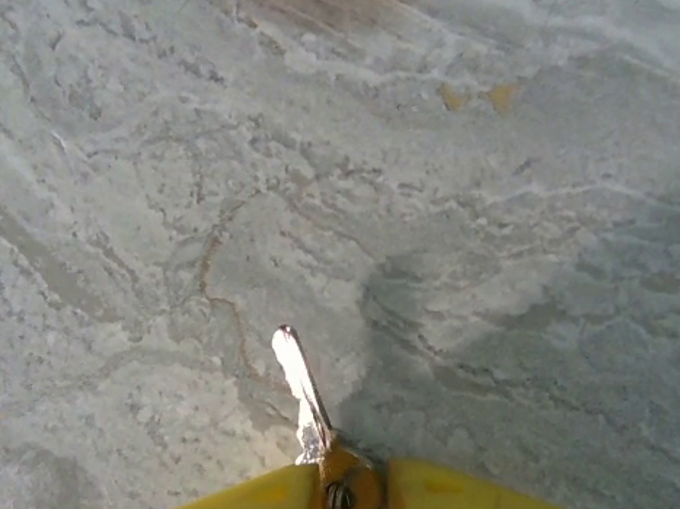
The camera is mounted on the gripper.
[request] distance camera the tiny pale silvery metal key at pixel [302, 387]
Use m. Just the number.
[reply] 0.096
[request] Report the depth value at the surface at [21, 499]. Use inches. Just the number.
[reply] 4.2
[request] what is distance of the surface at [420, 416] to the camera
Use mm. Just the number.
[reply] 92
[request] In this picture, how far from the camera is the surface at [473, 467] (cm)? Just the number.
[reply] 9.0
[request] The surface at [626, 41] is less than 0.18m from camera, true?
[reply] Yes.
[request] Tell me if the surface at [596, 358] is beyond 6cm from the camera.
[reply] Yes.
